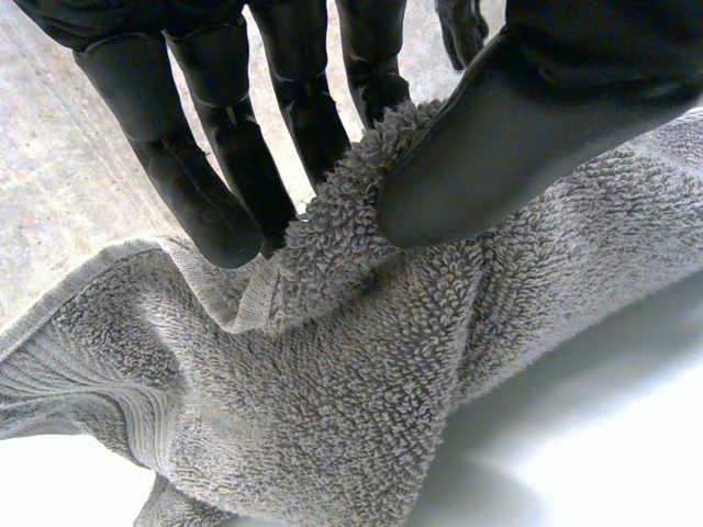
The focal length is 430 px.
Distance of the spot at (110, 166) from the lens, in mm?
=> 666
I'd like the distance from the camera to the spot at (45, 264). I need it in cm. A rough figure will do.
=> 62
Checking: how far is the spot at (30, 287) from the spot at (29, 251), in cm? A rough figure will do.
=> 5
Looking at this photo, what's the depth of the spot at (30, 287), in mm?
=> 613
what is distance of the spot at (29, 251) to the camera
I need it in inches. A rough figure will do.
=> 24
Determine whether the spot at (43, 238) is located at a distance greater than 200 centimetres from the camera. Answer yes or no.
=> no
